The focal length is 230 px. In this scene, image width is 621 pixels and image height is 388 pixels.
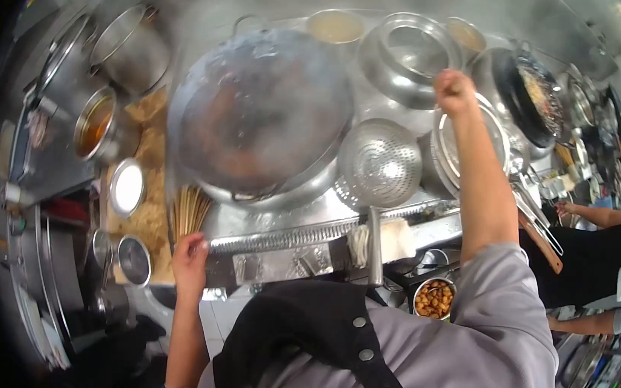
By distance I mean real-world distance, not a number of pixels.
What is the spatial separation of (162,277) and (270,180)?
18.78 inches

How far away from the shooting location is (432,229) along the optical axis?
0.581 m

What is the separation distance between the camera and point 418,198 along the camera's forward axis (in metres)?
0.657

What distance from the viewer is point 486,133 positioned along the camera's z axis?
31.3 centimetres

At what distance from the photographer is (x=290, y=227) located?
63.8 centimetres

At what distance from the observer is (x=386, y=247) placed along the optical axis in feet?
1.765

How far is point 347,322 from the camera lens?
0.238 metres

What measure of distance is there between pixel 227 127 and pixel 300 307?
1.495ft

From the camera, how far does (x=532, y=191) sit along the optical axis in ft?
1.688

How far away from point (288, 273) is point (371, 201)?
0.291m

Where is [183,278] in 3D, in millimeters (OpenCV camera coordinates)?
(-226, 150, 344)

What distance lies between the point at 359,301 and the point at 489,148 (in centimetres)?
32.3

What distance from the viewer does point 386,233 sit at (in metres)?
0.542

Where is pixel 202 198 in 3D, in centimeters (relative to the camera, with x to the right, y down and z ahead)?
(-30.0, 1.6, 59.6)

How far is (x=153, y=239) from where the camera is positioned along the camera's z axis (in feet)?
1.907

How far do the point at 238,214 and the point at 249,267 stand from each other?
6.44 inches

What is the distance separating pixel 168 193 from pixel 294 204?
1.249 ft

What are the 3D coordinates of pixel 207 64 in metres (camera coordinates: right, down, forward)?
(-0.290, -0.340, 0.513)
